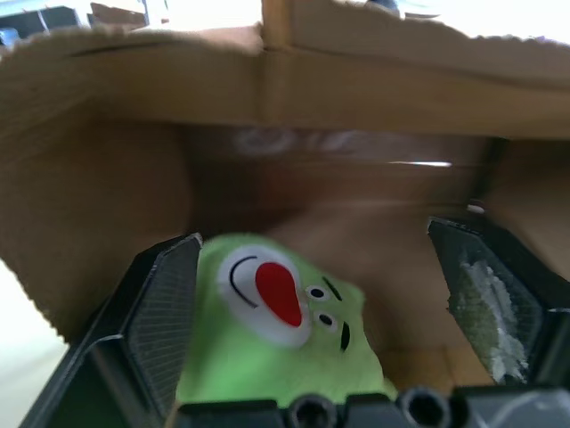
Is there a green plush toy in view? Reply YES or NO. YES
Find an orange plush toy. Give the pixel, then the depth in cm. This image doesn't seem to have an orange plush toy in it.
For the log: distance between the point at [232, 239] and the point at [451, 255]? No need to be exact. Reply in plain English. Measured point to point, the point at [232, 239] and the point at [451, 255] are 8 centimeters apart.
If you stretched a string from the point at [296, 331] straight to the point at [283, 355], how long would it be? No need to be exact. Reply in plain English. The 3D distance between the point at [296, 331] and the point at [283, 355] comes to 1 centimeter.
